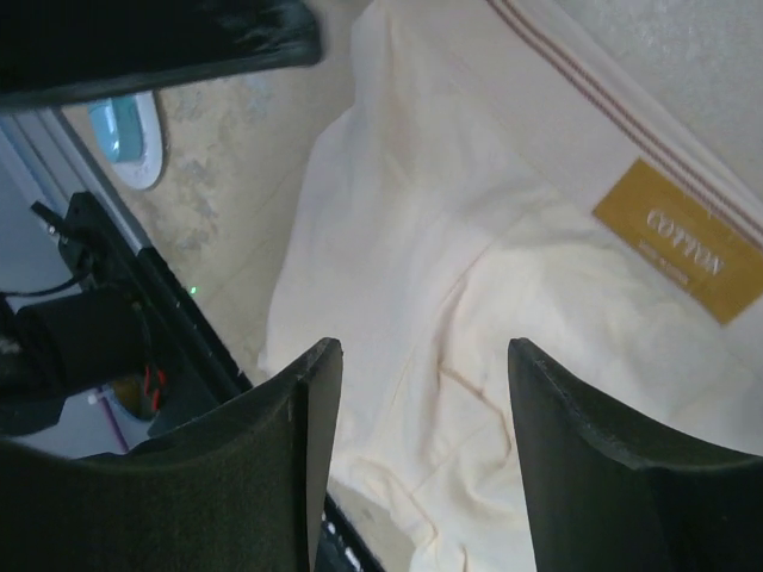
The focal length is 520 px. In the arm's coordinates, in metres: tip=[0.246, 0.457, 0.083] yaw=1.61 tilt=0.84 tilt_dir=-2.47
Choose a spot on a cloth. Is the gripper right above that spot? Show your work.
Cloth: pixel (451, 261)
Spot straight below the gripper: (524, 294)
Gap right in the image ≈ -0.034 m
Gap up in the image ≈ 0.010 m
Image right, in the arm's axes = (cos(yaw), sin(yaw)) = (cos(1.61), sin(1.61)) = (-0.039, 0.999)
Image up, in the arm's axes = (-sin(yaw), cos(yaw)) = (-0.999, -0.039)
Move = gap right × image right + gap up × image up = -0.034 × (-0.039, 0.999) + 0.010 × (-0.999, -0.039) = (-0.009, -0.034) m
Target = tip + move = (0.246, 0.457) + (-0.009, -0.034) = (0.237, 0.423) m
Distance to move = √((-0.009)² + (-0.034)²) = 0.035 m
Lined up (within 0.02 m)? 0.035 ≥ 0.02, so no
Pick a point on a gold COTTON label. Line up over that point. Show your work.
Gold COTTON label: pixel (696, 250)
Spot straight below the gripper: (524, 294)
Gap right in the image ≈ 0.060 m
Gap up in the image ≈ 0.023 m
Image right, in the arm's axes = (cos(yaw), sin(yaw)) = (cos(1.61), sin(1.61)) = (-0.039, 0.999)
Image up, in the arm's axes = (-sin(yaw), cos(yaw)) = (-0.999, -0.039)
Move = gap right × image right + gap up × image up = 0.060 × (-0.039, 0.999) + 0.023 × (-0.999, -0.039) = (-0.025, 0.059) m
Target = tip + move = (0.246, 0.457) + (-0.025, 0.059) = (0.221, 0.516) m
Distance to move = √((-0.025)² + 0.059²) = 0.064 m
Lined up already (within 0.02 m)? 0.064 ≥ 0.02, so no
